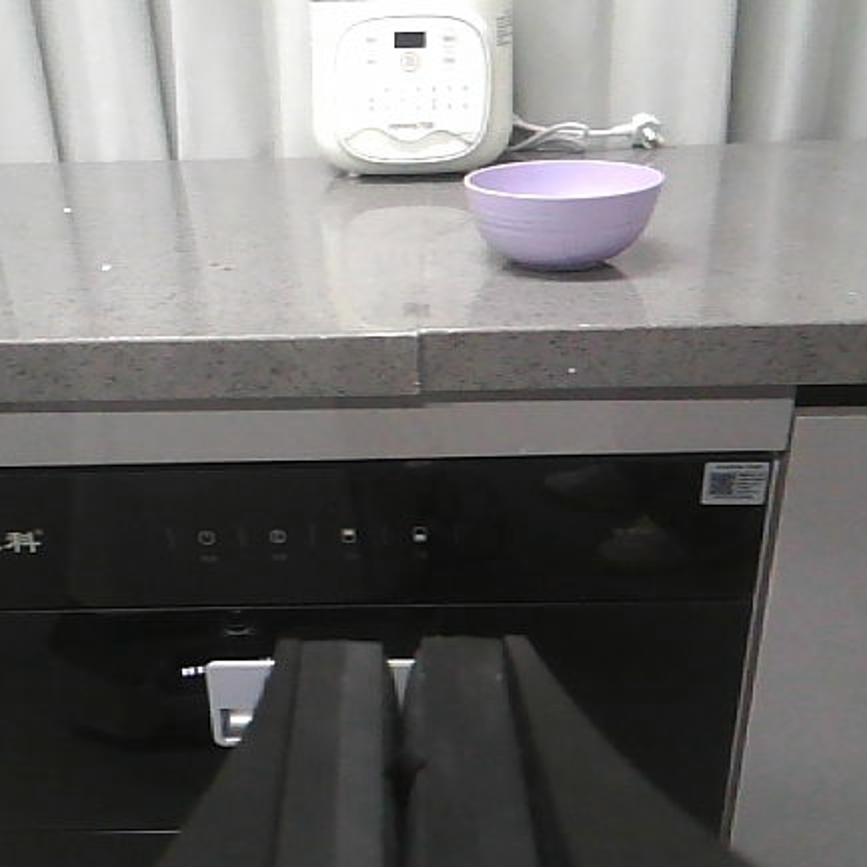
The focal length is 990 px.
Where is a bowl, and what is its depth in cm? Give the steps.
Location: (553, 215)
Endpoints: (473, 215), (649, 215)
Size in pixels = 649 − 473 = 176 px
True size ≈ 11.6 cm
Depth = focal length × true size / size in pixels = 990 × 11.6 / 176 = 65.2 cm
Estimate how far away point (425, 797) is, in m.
0.087
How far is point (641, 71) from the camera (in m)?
1.132
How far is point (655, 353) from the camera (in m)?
0.585
